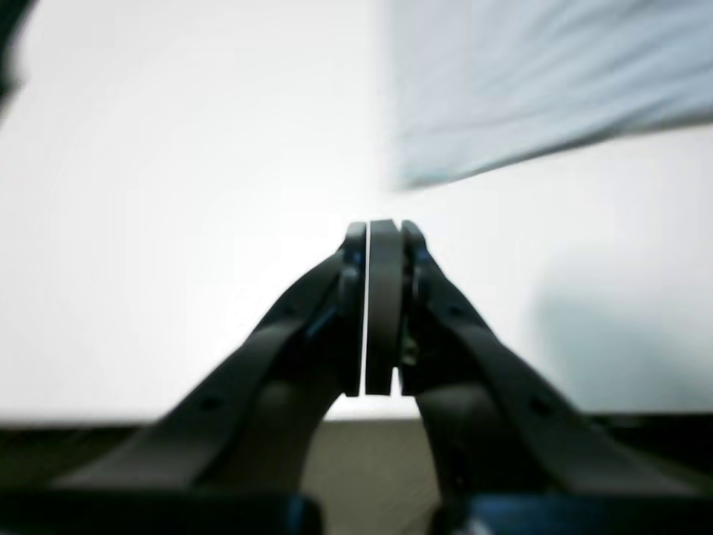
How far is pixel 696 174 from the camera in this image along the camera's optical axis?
17.3cm

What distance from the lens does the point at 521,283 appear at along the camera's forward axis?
0.19 m

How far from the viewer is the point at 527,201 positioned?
0.20 m

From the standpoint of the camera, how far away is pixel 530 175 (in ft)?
0.66

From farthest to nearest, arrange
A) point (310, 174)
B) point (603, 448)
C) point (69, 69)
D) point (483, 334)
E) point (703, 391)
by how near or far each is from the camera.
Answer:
1. point (69, 69)
2. point (310, 174)
3. point (703, 391)
4. point (483, 334)
5. point (603, 448)

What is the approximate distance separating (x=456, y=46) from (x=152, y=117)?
0.741 feet

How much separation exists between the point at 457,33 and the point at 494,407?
0.777ft

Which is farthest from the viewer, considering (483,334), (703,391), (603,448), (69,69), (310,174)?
(69,69)

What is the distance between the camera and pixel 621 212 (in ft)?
0.59

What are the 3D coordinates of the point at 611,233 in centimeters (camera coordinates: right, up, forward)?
(11.9, 1.6, 18.0)

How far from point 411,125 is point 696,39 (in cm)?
14.6

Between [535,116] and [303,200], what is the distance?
0.448 ft

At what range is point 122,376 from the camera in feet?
0.85

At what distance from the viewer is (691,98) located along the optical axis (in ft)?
0.59

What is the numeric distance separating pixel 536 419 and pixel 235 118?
0.914ft

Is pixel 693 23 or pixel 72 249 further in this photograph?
pixel 72 249

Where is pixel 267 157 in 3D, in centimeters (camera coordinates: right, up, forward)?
(-5.7, 7.0, 26.4)

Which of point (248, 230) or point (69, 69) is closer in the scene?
point (248, 230)

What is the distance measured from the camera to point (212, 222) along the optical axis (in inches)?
10.53

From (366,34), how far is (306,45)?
1.67 inches

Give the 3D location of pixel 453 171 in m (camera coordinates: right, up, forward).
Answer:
(0.053, 0.052, 0.215)

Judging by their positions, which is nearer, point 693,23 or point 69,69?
point 693,23

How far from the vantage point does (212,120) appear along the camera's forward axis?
0.29 meters
